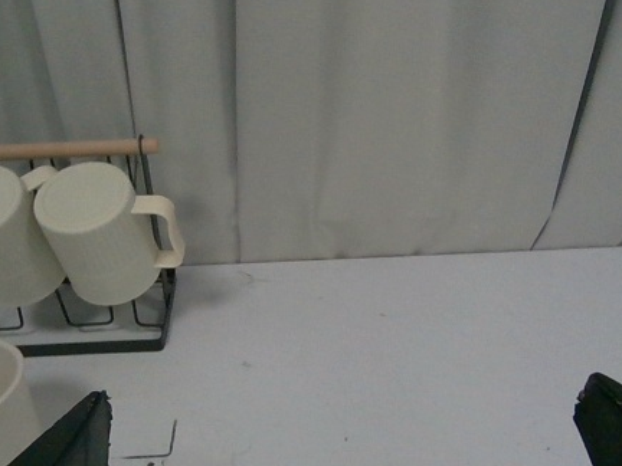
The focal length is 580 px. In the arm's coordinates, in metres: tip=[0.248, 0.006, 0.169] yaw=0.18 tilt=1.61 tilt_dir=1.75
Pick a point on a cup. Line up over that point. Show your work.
Cup: pixel (92, 216)
Where the gripper would land: below the image
Gap right in the image ≈ -0.144 m
Gap up in the image ≈ 0.313 m
Image right, in the arm's axes = (cos(yaw), sin(yaw)) = (cos(0.18), sin(0.18)) = (0.984, 0.179)
Image up, in the arm's axes = (-sin(yaw), cos(yaw)) = (-0.179, 0.984)
Move = gap right × image right + gap up × image up = -0.144 × (0.984, 0.179) + 0.313 × (-0.179, 0.984) = (-0.198, 0.282) m
New position = tip + move = (0.248, 0.006) + (-0.198, 0.282) = (0.050, 0.288) m
Distance to move = √((-0.198)² + 0.282²) = 0.345 m
Lined up before the move (within 0.02 m)? 0.345 ≥ 0.02, so no
